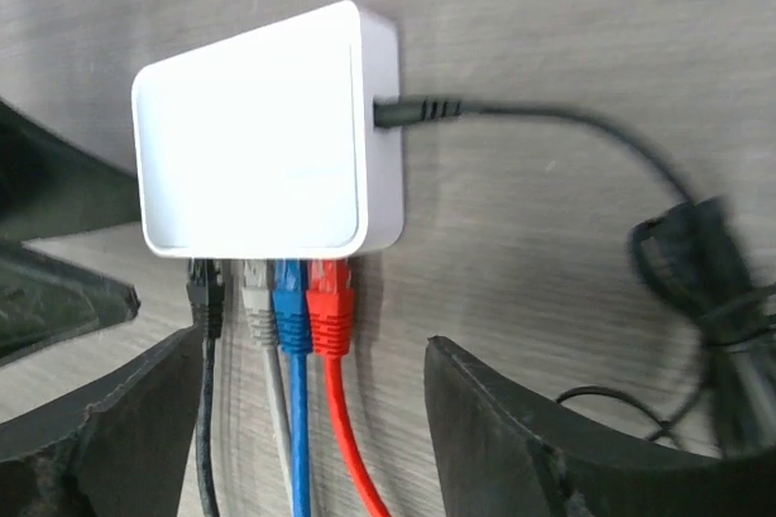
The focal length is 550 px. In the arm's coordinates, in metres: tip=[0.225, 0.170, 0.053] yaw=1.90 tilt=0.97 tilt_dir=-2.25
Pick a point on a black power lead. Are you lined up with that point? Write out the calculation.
Black power lead: at (774, 405)
Spot straight below the gripper: (382, 324)
Gap right in the image ≈ 0.101 m
Gap up in the image ≈ -0.007 m
Image right, in the arm's axes = (cos(yaw), sin(yaw)) = (cos(1.90), sin(1.90)) = (-0.323, 0.946)
Image up, in the arm's axes = (-sin(yaw), cos(yaw)) = (-0.946, -0.323)
Move = gap right * image right + gap up * image up = 0.101 * (-0.323, 0.946) + (-0.007) * (-0.946, -0.323) = (-0.026, 0.098) m
Goal = tip + move = (0.225, 0.170) + (-0.026, 0.098) = (0.199, 0.268) m
Distance to move = sqrt((-0.026)^2 + 0.098^2) = 0.101 m
Lined up (within 0.02 m)? 0.101 >= 0.02, so no
